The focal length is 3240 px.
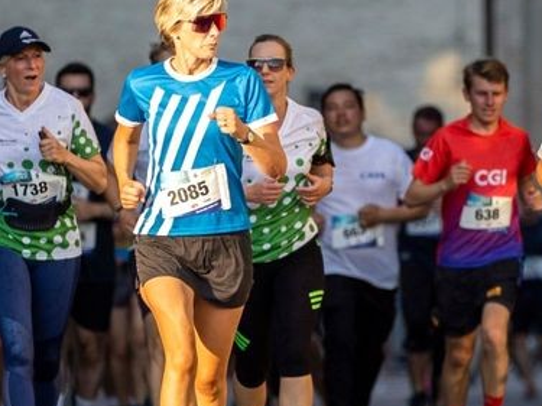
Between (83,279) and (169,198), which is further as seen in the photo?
(83,279)

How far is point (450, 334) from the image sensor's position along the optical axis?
15.1 metres

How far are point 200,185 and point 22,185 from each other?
206 cm

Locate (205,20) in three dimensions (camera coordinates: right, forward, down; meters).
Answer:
(-0.22, 11.15, -0.63)

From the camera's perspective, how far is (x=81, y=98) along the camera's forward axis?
17419mm

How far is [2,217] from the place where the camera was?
13.1 m

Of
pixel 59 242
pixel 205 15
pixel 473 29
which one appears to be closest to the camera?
pixel 205 15

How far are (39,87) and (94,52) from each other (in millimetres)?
29188

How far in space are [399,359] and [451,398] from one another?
20050mm

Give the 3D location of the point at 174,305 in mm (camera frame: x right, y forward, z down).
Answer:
(-331, 11099, 351)

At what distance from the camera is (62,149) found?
40.9 ft

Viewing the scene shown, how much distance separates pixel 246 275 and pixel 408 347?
10.1 metres

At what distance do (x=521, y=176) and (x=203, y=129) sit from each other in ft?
12.8

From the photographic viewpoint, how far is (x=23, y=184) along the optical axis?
515 inches

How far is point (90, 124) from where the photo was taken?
13.5 meters

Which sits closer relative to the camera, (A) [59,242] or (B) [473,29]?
(A) [59,242]

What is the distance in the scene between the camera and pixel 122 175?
1127 cm

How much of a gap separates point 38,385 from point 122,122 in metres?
2.30

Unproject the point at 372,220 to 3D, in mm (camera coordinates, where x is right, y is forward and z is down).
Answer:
(491, 15737, 84)

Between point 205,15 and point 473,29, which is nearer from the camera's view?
point 205,15

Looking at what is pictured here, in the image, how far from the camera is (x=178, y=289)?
1114 centimetres

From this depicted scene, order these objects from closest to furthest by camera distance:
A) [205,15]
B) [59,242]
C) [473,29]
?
[205,15] → [59,242] → [473,29]

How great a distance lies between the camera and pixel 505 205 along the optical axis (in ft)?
48.9
